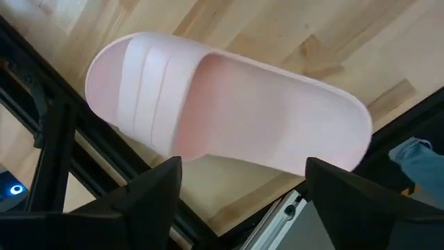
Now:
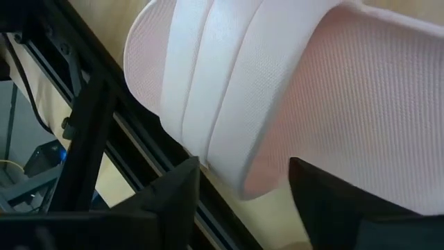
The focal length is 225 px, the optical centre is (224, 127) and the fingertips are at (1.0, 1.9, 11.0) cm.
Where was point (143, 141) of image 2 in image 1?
[102, 150]
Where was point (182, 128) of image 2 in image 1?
[134, 126]
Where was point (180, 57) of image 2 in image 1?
[131, 81]
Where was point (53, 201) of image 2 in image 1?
[34, 202]
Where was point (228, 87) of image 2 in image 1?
[160, 97]
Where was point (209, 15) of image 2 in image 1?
[147, 57]
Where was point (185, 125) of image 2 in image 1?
[136, 123]
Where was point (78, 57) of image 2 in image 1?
[42, 86]
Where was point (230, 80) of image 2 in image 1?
[161, 93]
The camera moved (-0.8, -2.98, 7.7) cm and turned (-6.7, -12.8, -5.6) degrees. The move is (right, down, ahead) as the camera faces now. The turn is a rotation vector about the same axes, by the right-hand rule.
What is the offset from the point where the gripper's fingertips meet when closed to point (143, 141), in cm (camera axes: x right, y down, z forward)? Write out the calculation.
Match in image 1: (102, 150)
Lens distortion: small
Without the rotation = (102, 150) rotated by (6.7, 12.8, 5.6) degrees = (161, 114)
Disparity in y = 114 − 141 = -27 px
Pixels from centre = 114 − 127 = -13 px
Depth = (focal length × move down − pixels from centre × move ahead) ÷ disparity = (225 × (-2.98) − (-13) × 7.7) ÷ (-27) = (-670.5 − (-100.1)) ÷ (-27) = -570.4 ÷ (-27) = 21.1 cm
Right of the camera = (x − centre x) × depth ÷ focal length = (143 − 224) × 21.1 ÷ 225 = -7.6 cm
Down from the camera = (y − centre y) × depth ÷ focal length = (141 − 127) × 21.1 ÷ 225 = 1.3 cm
Offset = (right, down, depth) − fingertips = (-7.6, 1.3, 21.1) − (1.0, 1.9, 11.0) = (-8.6, -0.6, 10.1) cm
Between the fingers? no
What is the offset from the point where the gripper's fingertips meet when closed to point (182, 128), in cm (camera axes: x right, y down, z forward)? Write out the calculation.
Match in image 1: (134, 126)
Lens distortion: small
Without the rotation = (134, 126) rotated by (6.7, 12.8, 5.6) degrees = (190, 94)
Disparity in y = 94 − 128 = -34 px
Pixels from centre = 94 − 127 = -33 px
Depth = (focal length × move down − pixels from centre × move ahead) ÷ disparity = (225 × (-2.98) − (-33) × 7.7) ÷ (-34) = (-670.5 − (-254.1)) ÷ (-34) = -416.4 ÷ (-34) = 12.2 cm
Right of the camera = (x − centre x) × depth ÷ focal length = (182 − 224) × 12.2 ÷ 225 = -2.3 cm
Down from the camera = (y − centre y) × depth ÷ focal length = (128 − 127) × 12.2 ÷ 225 = 0.1 cm
Offset = (right, down, depth) − fingertips = (-2.3, 0.1, 12.2) − (1.0, 1.9, 11.0) = (-3.3, -1.8, 1.2) cm
Between the fingers? no
